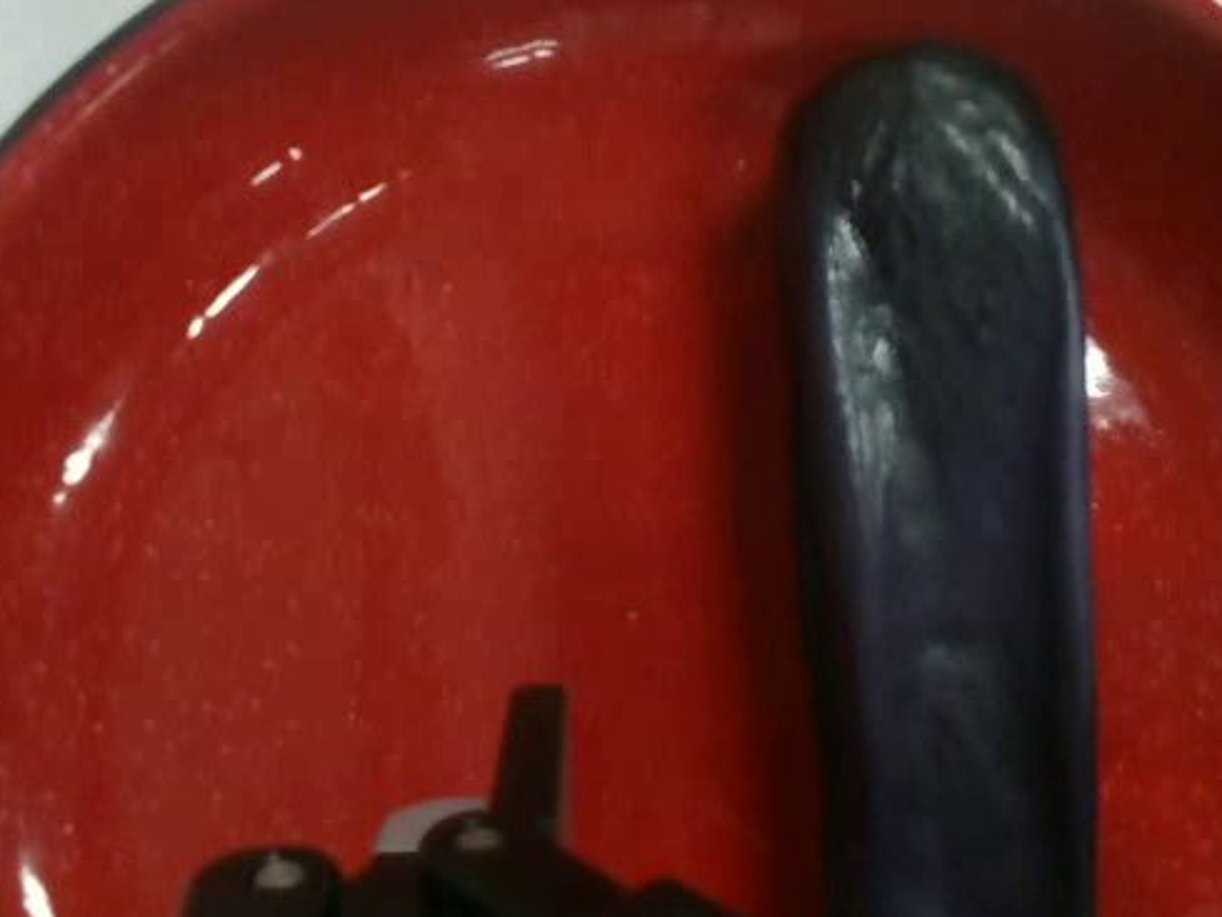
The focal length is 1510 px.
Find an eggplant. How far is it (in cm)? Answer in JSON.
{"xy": [943, 538], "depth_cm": 19.4}
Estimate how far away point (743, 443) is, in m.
0.231
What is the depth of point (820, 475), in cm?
19.8
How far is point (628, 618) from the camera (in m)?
0.227
